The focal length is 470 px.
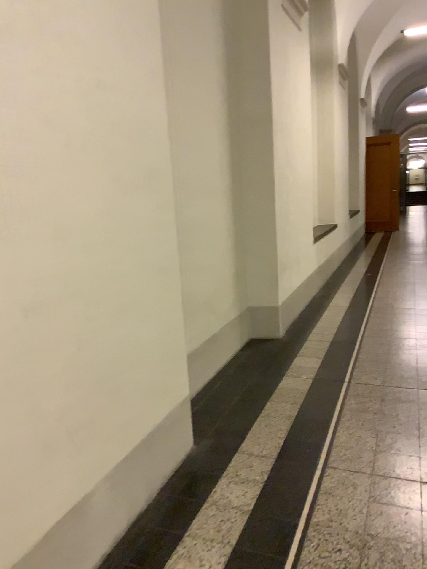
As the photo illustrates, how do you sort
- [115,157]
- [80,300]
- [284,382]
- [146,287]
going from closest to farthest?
1. [80,300]
2. [115,157]
3. [146,287]
4. [284,382]

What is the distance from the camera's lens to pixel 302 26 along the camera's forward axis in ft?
15.4

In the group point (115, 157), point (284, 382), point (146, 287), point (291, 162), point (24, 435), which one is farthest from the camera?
point (291, 162)

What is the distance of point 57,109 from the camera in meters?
1.48

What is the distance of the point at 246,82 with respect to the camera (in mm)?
3766

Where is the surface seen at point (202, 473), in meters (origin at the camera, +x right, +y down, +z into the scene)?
(-0.05, 0.91, 2.20)

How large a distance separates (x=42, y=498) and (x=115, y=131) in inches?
50.4

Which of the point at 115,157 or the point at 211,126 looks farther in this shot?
the point at 211,126

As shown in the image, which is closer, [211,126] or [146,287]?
[146,287]

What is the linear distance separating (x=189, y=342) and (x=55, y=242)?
165 cm

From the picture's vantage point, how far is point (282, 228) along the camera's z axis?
4168 mm

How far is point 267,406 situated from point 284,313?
5.28ft

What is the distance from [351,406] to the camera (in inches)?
108

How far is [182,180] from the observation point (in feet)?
9.59

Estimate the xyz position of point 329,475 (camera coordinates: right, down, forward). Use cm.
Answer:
(52, 89, 212)

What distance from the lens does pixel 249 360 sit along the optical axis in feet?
11.9

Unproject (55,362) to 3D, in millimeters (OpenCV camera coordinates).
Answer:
(-494, 265, 1486)

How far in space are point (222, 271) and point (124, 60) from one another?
1959mm

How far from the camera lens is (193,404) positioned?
2.91 m

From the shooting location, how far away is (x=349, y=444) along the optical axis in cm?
236

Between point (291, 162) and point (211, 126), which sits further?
point (291, 162)

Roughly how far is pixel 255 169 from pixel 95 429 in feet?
9.18

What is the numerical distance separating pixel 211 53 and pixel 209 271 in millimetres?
1516
